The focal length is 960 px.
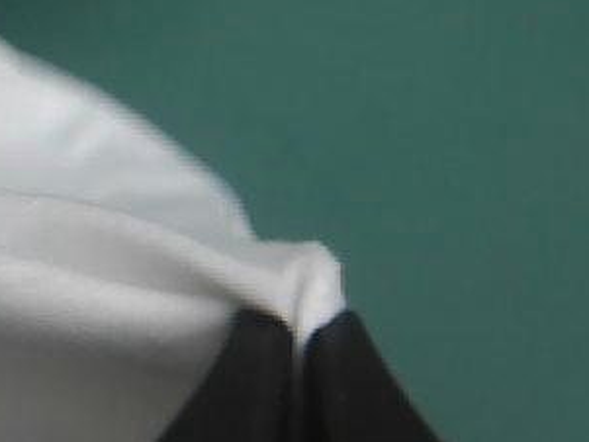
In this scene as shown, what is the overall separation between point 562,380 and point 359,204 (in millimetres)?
117

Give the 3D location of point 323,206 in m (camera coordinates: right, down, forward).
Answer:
(0.013, -0.007, 0.437)

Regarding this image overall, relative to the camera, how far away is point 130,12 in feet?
1.455

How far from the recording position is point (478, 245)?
0.443 metres

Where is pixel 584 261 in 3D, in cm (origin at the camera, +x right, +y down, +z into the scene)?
(13.2, 1.8, 44.8)

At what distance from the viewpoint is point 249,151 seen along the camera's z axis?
0.438 metres

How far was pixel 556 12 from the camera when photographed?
47.2 centimetres

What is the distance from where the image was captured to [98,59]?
17.19 inches

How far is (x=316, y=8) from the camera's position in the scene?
45.7 centimetres

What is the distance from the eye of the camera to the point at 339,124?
0.447 meters

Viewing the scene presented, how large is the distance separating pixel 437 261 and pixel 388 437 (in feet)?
1.159

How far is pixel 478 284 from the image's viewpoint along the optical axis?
439 mm

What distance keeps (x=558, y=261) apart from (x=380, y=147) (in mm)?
96

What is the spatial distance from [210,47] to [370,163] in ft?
0.302

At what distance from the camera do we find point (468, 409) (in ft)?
1.399

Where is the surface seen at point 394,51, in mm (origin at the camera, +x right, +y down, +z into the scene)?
(48, -81, 458)

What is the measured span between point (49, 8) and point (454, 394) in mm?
250

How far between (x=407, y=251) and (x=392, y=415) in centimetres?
34.6
